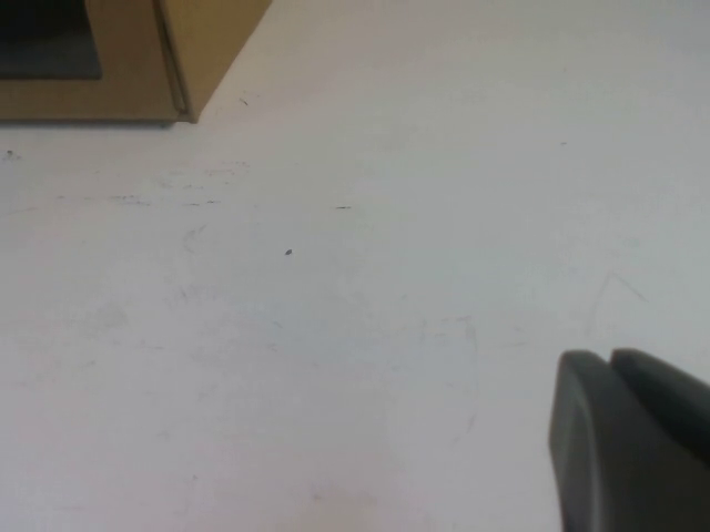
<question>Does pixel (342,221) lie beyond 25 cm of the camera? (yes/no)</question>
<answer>Yes.</answer>
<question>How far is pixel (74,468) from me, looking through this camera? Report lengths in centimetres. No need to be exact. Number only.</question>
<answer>26</answer>
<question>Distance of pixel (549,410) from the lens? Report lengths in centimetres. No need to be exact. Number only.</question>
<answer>27</answer>
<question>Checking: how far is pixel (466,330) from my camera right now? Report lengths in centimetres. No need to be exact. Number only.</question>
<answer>30</answer>
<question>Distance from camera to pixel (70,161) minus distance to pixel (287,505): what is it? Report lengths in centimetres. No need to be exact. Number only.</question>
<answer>20</answer>
